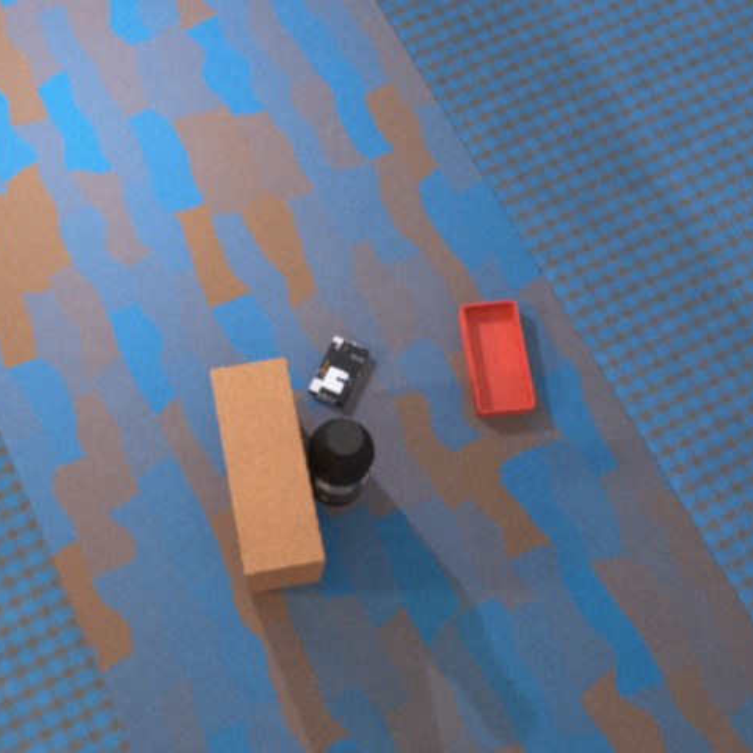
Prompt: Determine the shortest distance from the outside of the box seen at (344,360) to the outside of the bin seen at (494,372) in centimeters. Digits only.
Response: 9.5

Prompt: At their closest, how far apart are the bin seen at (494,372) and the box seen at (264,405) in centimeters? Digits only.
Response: 17.9

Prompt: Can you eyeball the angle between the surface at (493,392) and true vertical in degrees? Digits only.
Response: 90

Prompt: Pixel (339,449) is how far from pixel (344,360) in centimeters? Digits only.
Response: 18.5

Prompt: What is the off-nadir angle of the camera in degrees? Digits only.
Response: 19

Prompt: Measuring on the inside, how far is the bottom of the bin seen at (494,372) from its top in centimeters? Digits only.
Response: 1.7

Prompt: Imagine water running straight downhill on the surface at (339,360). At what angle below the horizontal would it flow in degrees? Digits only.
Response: 0

